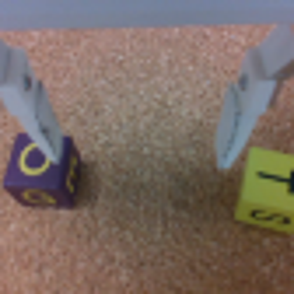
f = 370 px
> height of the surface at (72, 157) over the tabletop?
It's 2.4 cm up.
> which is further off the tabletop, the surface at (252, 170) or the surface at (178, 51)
The surface at (252, 170) is higher.
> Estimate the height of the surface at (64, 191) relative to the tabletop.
It's 2.4 cm up.
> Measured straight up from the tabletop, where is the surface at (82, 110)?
It's 0.0 cm up.
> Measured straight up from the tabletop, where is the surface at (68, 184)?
Its height is 2.1 cm.
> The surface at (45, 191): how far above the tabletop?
Its height is 2.8 cm.
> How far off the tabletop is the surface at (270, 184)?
It's 3.5 cm up.
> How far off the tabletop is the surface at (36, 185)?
It's 3.3 cm up.
